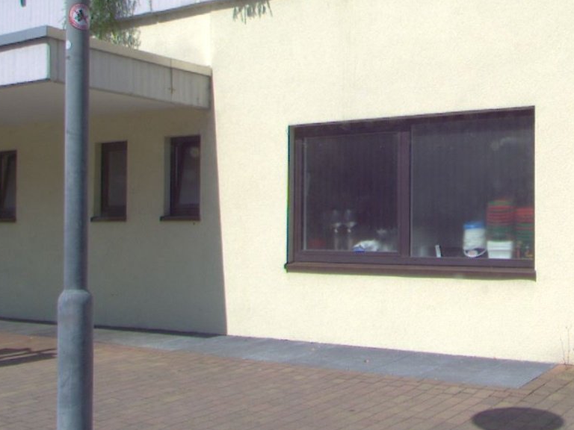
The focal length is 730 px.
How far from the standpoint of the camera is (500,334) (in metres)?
6.74

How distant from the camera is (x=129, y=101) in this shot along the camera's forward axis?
906 cm

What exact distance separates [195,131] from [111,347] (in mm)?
2659

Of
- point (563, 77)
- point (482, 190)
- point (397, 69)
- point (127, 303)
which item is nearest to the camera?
point (563, 77)

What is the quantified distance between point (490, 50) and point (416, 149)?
1257mm

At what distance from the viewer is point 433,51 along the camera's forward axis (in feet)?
23.8

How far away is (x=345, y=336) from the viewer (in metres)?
7.88

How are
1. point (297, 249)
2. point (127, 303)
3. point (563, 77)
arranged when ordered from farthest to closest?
point (127, 303) → point (297, 249) → point (563, 77)

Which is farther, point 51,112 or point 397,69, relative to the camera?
point 51,112

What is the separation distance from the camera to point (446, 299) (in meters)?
7.14

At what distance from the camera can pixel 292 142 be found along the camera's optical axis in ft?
27.6

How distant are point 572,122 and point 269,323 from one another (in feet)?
13.3

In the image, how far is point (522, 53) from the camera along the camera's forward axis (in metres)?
6.59

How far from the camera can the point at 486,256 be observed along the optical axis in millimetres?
7022

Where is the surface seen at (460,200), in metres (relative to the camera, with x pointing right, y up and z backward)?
(1.73, 0.14, -7.20)

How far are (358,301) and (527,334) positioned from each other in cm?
191

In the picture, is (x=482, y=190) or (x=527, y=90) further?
(x=482, y=190)

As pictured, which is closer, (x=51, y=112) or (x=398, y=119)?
(x=398, y=119)

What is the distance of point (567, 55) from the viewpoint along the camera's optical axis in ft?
20.8

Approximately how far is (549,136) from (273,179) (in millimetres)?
3298

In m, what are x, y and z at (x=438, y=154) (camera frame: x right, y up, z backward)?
(1.53, 0.60, -7.31)

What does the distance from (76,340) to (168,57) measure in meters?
3.25

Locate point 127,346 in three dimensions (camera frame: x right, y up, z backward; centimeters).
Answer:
(-166, -136, -840)
